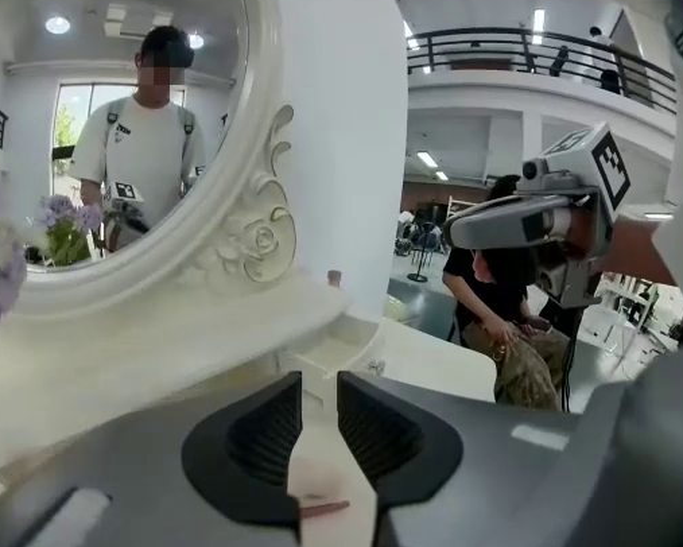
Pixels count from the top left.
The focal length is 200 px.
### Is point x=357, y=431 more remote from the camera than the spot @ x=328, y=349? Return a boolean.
false

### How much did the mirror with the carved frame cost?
Can't tell from the photo.

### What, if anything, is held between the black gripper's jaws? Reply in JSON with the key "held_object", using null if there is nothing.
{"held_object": null}

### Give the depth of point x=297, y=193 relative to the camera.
about 389mm

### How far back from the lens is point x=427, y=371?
about 331mm

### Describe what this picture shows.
A black two-jawed gripper points toward a cream-white dressing table with an ornate mirror reflecting a person in a white T-shirt, while another person sits in the large room behind, beneath a railed balcony.

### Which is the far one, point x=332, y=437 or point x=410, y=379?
point x=410, y=379

